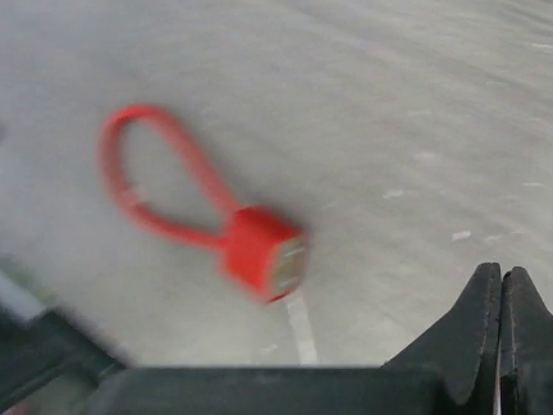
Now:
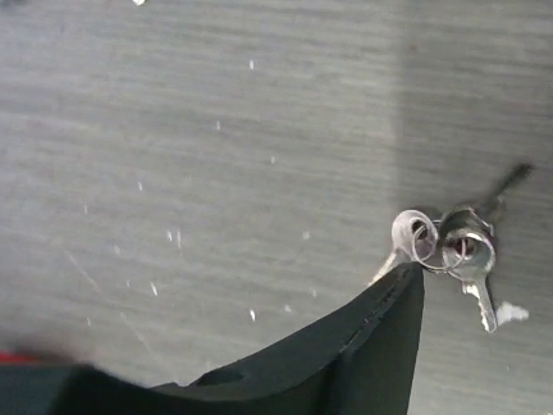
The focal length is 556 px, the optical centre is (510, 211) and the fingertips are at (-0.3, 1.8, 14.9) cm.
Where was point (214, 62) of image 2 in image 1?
[515, 36]
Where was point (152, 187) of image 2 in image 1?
[430, 116]
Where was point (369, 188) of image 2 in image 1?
out of view
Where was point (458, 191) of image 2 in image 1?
out of view
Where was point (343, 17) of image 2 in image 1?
out of view
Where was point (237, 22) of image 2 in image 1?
[545, 13]
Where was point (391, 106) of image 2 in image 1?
out of view
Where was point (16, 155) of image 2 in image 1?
[340, 66]
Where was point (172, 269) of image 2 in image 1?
[413, 182]
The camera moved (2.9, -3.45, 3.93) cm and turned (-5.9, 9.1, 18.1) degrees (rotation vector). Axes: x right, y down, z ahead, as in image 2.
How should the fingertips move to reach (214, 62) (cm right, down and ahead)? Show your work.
Match in image 1: (515, 36)
Lens distortion: small
Without the rotation = (515, 36) rotated by (5.9, -9.1, -18.1) degrees = (358, -11)
Parallax in x = 358 − 214 = 144 px
Pixels from centre = 358 − 510 = -152 px
Depth = (focal length × move right − pixels from centre × move ahead) ÷ parallax = (556 × 2.9 − (-152) × 3.93) ÷ 144 = (1612.4 − (-597.36)) ÷ 144 = 2209.76 ÷ 144 = 15.3 cm
Right of the camera = (x − centre x) × depth ÷ focal length = (214 − 510) × 15.3 ÷ 556 = -8.1 cm
Down from the camera = (y − centre y) × depth ÷ focal length = (62 − 211) × 15.3 ÷ 556 = -4.1 cm
From the fingertips = (right, down, depth) − fingertips = (-8.1, -4.1, 15.3) − (-0.3, 1.8, 14.9) = (-7.8, -5.9, 0.4) cm
Would closing now pinch that exact spot? no
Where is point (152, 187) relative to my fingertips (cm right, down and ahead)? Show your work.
Match in image 1: (430, 116)
Lens distortion: small
Without the rotation = (430, 116) rotated by (5.9, -9.1, -18.1) degrees = (299, 98)
Parallax in x = 299 − 152 = 147 px
Pixels from centre = 299 − 510 = -211 px
Depth = (focal length × move right − pixels from centre × move ahead) ÷ parallax = (556 × 2.9 − (-211) × 3.93) ÷ 147 = (1612.4 − (-829.23)) ÷ 147 = 2441.63 ÷ 147 = 16.6 cm
Right of the camera = (x − centre x) × depth ÷ focal length = (152 − 510) × 16.6 ÷ 556 = -10.7 cm
Down from the camera = (y − centre y) × depth ÷ focal length = (187 − 211) × 16.6 ÷ 556 = -0.7 cm
From the fingertips = (right, down, depth) − fingertips = (-10.7, -0.7, 16.6) − (-0.3, 1.8, 14.9) = (-10.4, -2.5, 1.7) cm
Would closing now pinch that exact spot? no
